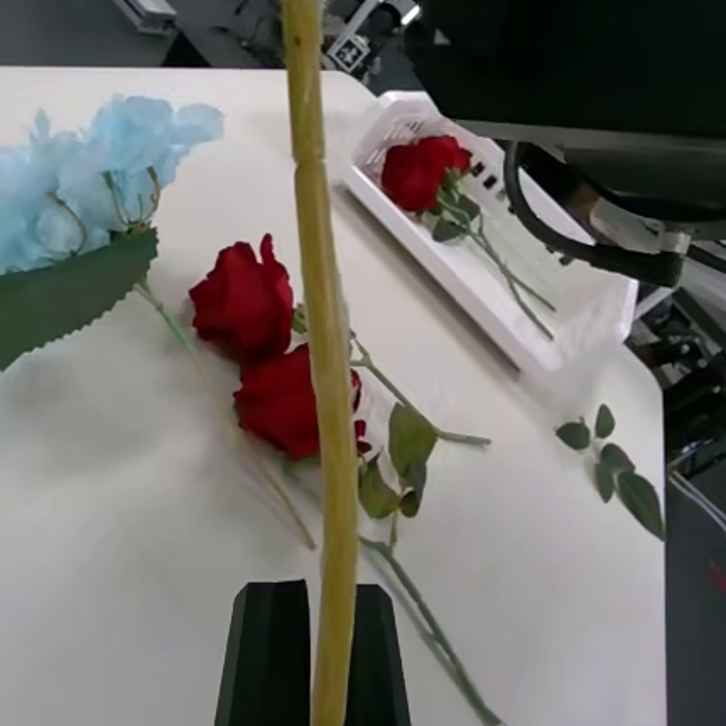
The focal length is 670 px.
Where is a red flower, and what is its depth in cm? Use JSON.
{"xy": [414, 176], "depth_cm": 80.8}
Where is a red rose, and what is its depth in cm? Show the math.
Location: (245, 308)
Opposite edges: (196, 312), (290, 290)
Size in pixels = √((290 − 196)² + (312 − 290)²) = 97 px
Actual size ≈ 6.7 cm
Distance = focal length × actual size ÷ size in pixels = 670 × 6.7 ÷ 97 = 46.3 cm
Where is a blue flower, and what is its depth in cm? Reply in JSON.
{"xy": [49, 198], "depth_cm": 32.7}
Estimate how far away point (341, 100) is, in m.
0.999
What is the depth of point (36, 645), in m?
0.276
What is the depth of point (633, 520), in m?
0.670
